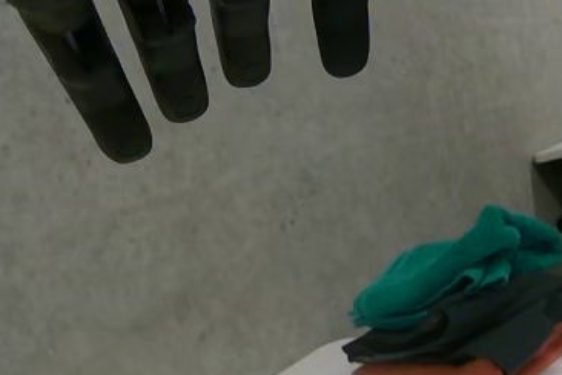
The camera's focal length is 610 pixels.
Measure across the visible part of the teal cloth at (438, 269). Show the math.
Physical size ≈ 23.7 cm
Edge pixels: (353, 305), (547, 225)
Apparent size = √((547 − 353)² + (305 − 225)²) = 210 px
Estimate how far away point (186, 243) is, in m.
0.837
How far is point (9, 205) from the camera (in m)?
0.666
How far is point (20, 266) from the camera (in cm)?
66.9
